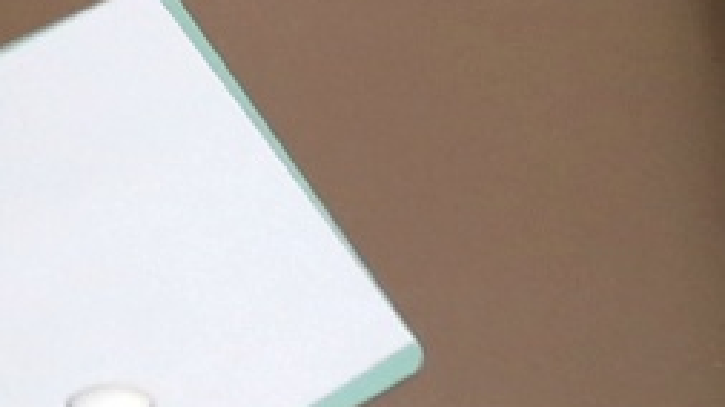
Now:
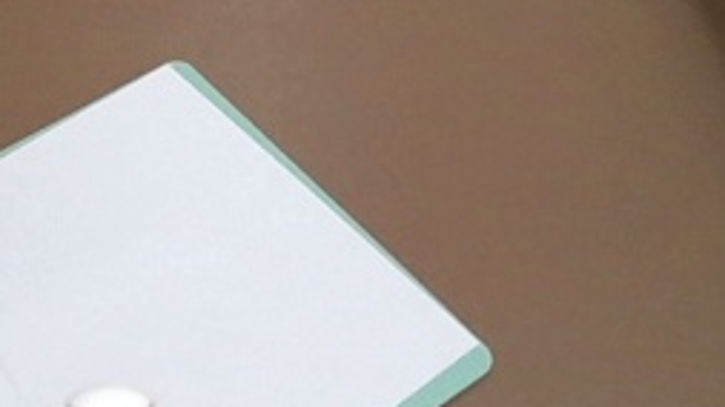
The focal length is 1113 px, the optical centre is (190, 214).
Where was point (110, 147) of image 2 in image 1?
[78, 74]
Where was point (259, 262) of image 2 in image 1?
[213, 225]
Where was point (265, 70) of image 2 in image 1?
[247, 2]
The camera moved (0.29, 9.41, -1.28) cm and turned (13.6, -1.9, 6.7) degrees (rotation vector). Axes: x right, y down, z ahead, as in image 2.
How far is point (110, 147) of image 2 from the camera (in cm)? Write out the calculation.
In image 1: (78, 74)
Lens distortion: small
Without the rotation = (78, 74) rotated by (-13.6, 1.9, -6.7) degrees = (115, 351)
Parallax in y = 351 - 147 = 204 px
Pixels from centre = 351 - 214 = 137 px
Depth = (focal length × move down - pixels from centre × move ahead) / parallax = (1113 × 9.41 - 137 × (-1.28)) / 204 = (10473.33 - (-175.36)) / 204 = 10648.69 / 204 = 52.2 cm
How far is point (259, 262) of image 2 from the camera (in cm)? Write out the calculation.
In image 1: (213, 225)
Lens distortion: small
Without the rotation = (213, 225) rotated by (-13.6, 1.9, -6.7) degrees = (268, 489)
Parallax in y = 489 - 262 = 227 px
Pixels from centre = 489 - 214 = 275 px
Depth = (focal length × move down - pixels from centre × move ahead) / parallax = (1113 × 9.41 - 275 × (-1.28)) / 227 = (10473.33 - (-352)) / 227 = 10825.33 / 227 = 47.7 cm
